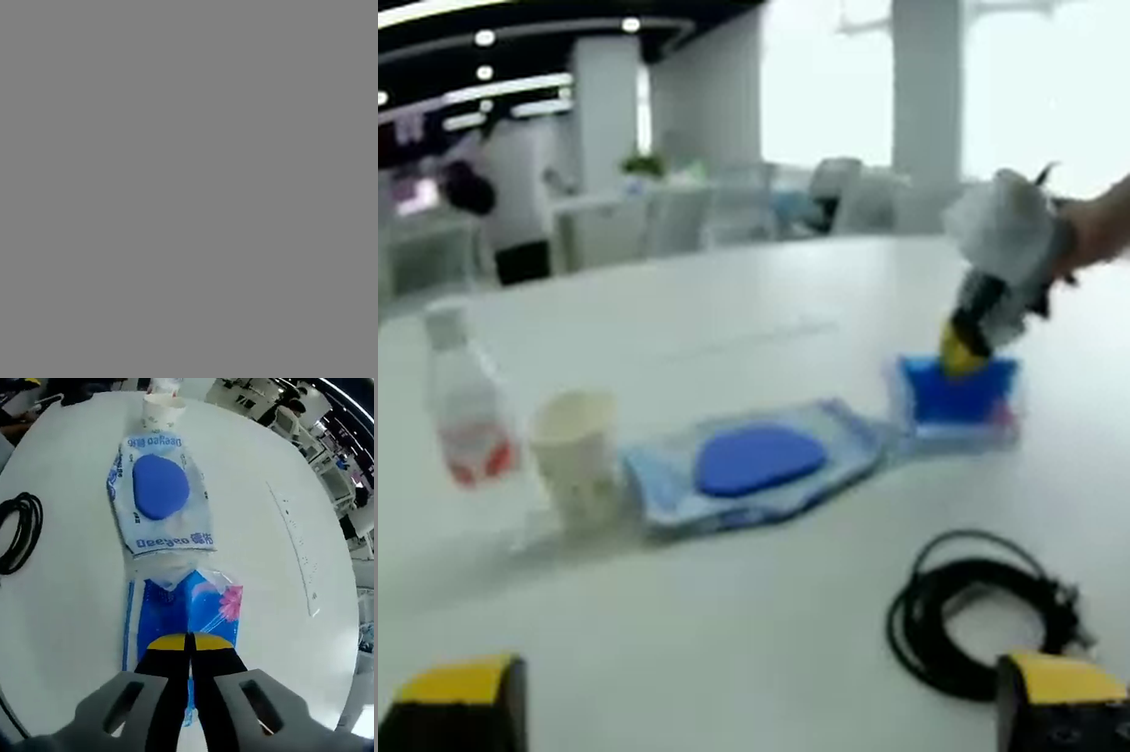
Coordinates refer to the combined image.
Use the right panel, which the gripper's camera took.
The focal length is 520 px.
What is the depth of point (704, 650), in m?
0.273
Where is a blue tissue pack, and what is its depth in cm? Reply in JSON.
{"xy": [955, 394], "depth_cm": 44.5}
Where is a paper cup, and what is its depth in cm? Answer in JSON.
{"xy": [574, 458], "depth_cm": 32.0}
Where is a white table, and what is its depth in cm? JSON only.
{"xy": [686, 628], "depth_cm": 28.7}
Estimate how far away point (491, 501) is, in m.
0.388
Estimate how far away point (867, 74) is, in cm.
294.0
